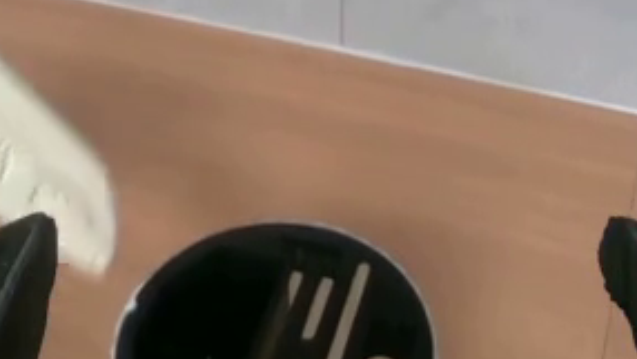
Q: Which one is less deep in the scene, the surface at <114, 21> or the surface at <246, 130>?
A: Should be the surface at <246, 130>.
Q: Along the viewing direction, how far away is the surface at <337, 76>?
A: Around 83.8 centimetres.
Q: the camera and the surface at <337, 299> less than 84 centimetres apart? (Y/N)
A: Y.
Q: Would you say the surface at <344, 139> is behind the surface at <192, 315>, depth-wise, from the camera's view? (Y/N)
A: Y.
